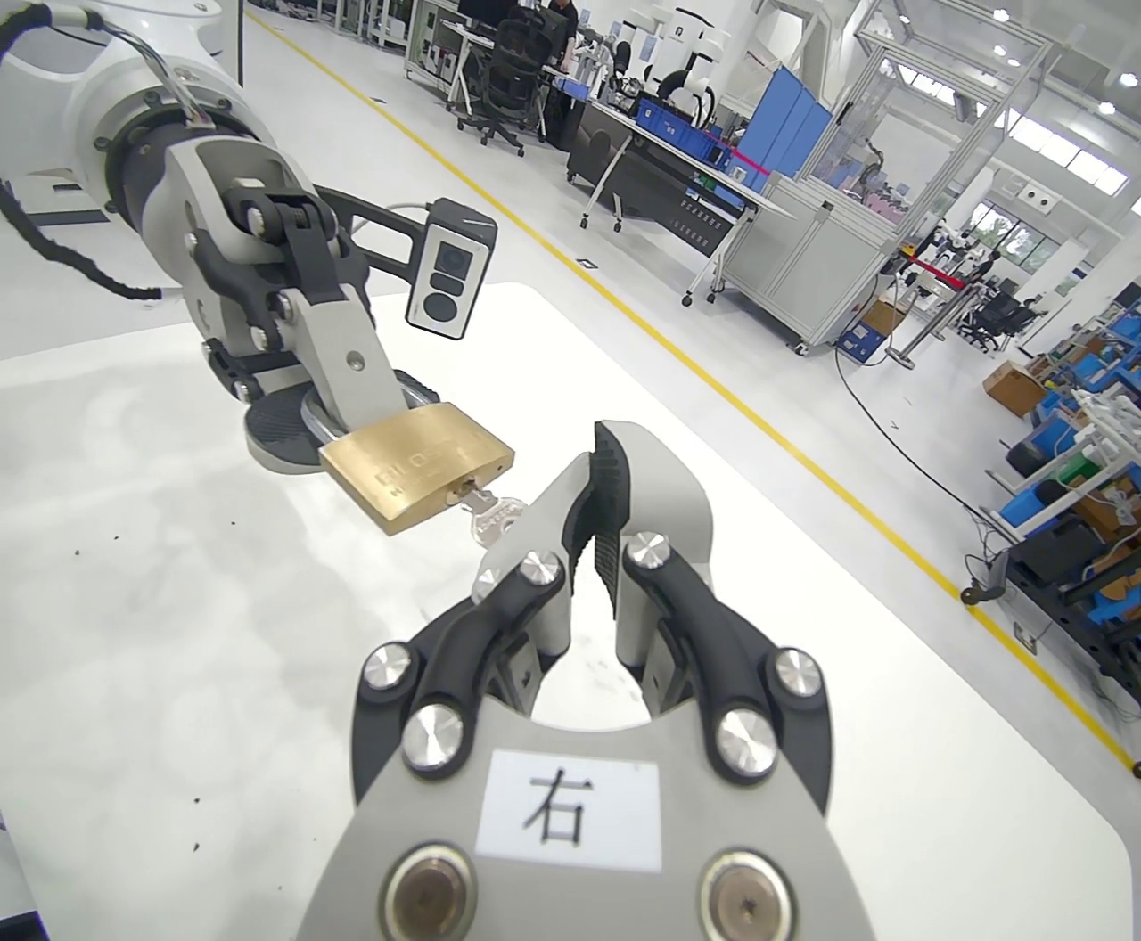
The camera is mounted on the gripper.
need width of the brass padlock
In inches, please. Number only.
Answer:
1.8
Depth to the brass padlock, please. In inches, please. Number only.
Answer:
4.8
